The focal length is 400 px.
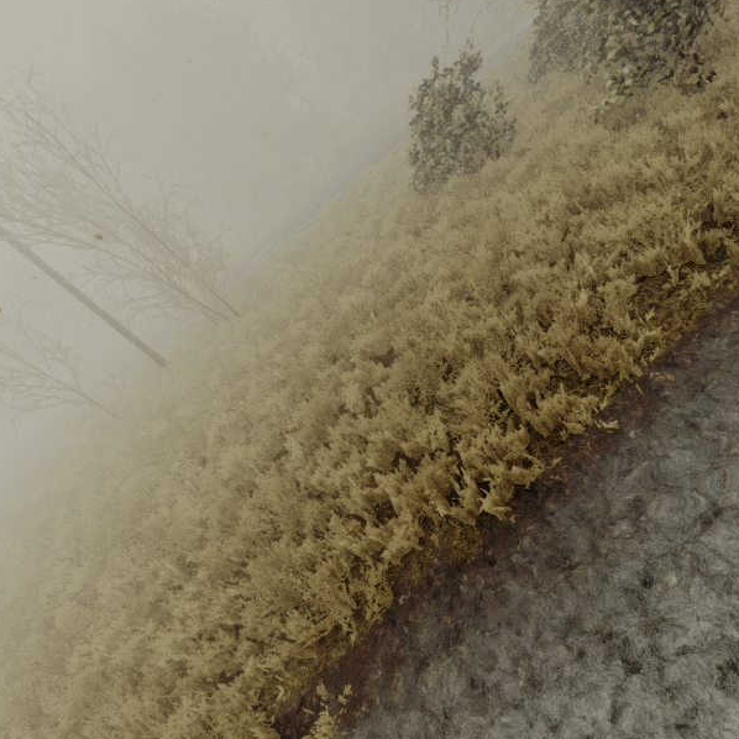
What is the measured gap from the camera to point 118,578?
232 inches

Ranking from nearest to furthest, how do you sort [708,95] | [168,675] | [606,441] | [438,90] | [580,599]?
1. [580,599]
2. [606,441]
3. [168,675]
4. [708,95]
5. [438,90]

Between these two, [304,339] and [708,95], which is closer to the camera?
[708,95]

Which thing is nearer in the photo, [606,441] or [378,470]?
[606,441]

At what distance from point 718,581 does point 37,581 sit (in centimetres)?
1134

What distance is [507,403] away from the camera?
176 inches

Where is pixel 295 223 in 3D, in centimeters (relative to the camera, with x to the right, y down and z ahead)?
(-393, -781, 2076)

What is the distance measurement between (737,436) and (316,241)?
40.9 ft

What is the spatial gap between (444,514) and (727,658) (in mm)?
2085

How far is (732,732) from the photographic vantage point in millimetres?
2240

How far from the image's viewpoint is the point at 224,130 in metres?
32.1

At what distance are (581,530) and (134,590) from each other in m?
6.08

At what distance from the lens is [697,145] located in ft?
16.8

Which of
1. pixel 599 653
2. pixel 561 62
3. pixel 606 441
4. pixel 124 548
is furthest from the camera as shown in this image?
pixel 561 62

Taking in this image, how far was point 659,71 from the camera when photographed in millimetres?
6691

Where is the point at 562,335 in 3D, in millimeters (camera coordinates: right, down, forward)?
(1858, -332, 3851)

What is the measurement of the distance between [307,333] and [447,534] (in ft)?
20.3

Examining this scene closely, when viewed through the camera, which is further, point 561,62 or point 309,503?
point 561,62

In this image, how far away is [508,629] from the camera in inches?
121

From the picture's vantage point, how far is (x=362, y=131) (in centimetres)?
3397
